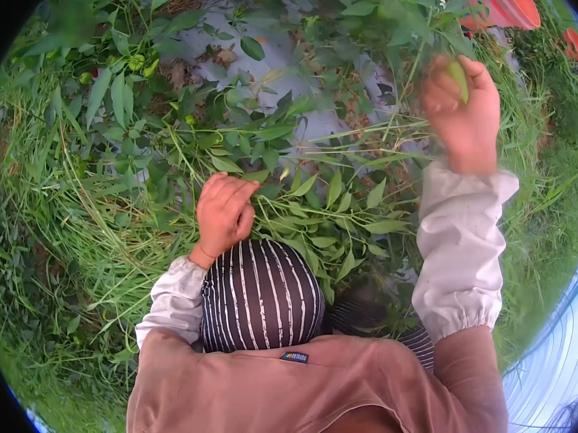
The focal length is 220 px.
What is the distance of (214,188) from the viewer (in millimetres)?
309

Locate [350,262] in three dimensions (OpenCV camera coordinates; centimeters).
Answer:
(10.0, 7.5, 35.1)

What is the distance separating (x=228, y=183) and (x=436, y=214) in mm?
281

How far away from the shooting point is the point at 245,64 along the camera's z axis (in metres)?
0.394

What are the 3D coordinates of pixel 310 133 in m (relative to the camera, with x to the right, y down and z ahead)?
(0.047, -0.192, 0.485)

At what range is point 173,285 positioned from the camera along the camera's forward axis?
29.8 cm

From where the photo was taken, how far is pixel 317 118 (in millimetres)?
471

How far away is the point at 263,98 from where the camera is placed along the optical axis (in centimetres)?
43.9

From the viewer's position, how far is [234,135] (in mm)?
322

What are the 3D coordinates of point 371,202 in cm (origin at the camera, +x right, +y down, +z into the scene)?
(16.0, -2.8, 41.3)

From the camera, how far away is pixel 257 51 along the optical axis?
287 mm

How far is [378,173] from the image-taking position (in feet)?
1.498

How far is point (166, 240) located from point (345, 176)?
0.437m

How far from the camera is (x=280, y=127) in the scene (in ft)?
0.990
